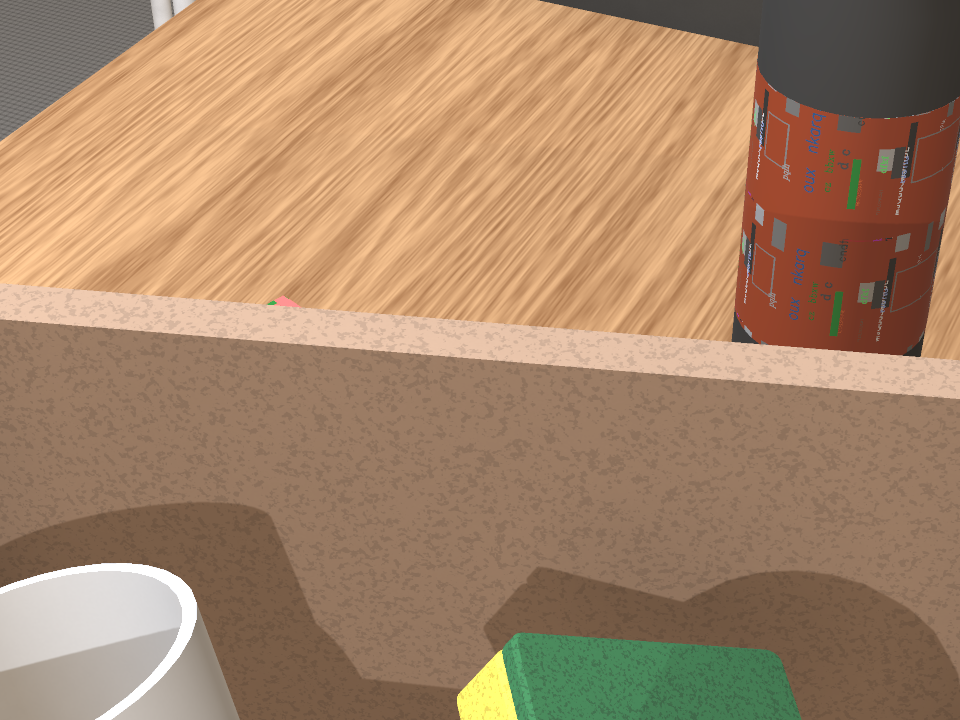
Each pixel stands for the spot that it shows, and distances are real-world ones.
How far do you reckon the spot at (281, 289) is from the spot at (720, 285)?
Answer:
19.8 centimetres.
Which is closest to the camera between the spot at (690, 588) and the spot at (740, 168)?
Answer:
The spot at (690, 588).
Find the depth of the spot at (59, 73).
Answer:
269.3 centimetres.
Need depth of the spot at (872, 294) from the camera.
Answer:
64.6 centimetres.
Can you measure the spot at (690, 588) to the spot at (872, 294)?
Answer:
26.3 centimetres.
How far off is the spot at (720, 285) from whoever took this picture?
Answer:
78.0 centimetres.
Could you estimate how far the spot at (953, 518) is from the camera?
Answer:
38.8 centimetres.
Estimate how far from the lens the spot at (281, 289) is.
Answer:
78.3 centimetres.
